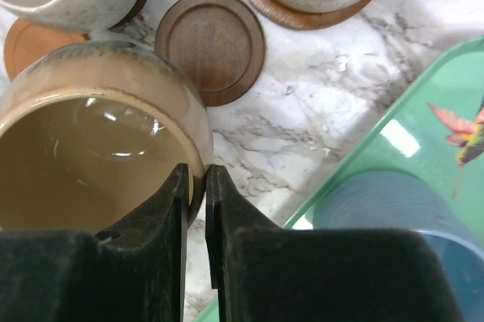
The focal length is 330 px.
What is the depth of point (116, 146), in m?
0.192
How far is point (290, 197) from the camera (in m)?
0.283
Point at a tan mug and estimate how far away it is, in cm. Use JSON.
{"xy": [90, 129], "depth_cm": 18.1}
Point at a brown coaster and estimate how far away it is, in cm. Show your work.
Pixel: (210, 36)
Opposite edges: (176, 3), (253, 83)
Span in pixels = √((253 − 176)² + (83 − 3)²) = 111 px
Actual span ≈ 8.7 cm
Depth = focal length × actual span ÷ span in pixels = 330 × 8.7 ÷ 111 = 25.9 cm
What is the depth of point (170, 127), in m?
0.126
